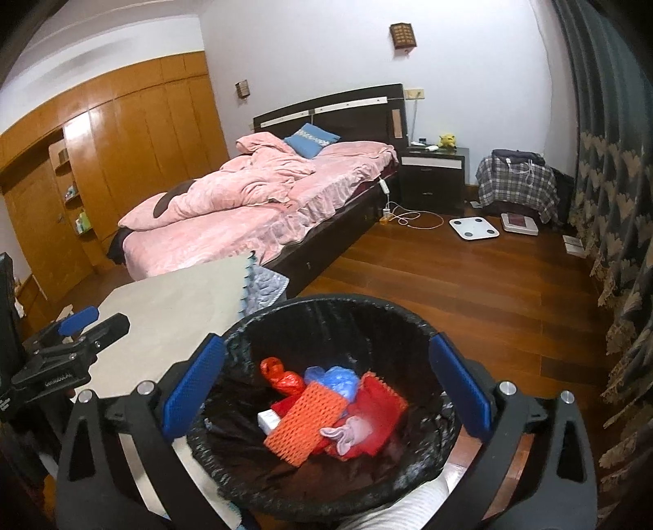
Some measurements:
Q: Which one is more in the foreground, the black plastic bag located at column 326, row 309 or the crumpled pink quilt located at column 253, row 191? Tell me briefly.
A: That would be the black plastic bag.
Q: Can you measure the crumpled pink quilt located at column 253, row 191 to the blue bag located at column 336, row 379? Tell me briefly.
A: ~1052 millimetres
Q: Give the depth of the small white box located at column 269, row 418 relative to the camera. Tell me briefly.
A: Its depth is about 340 millimetres.
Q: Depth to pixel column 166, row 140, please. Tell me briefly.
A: I'd say 2558 millimetres.
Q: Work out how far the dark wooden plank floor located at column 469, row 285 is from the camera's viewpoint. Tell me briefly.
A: Somewhere near 1069 millimetres.
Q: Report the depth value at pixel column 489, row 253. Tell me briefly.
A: 1227 millimetres.
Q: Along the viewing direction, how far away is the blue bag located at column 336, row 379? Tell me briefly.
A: Maybe 366 millimetres.
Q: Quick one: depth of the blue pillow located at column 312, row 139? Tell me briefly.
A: It's 2128 millimetres away.
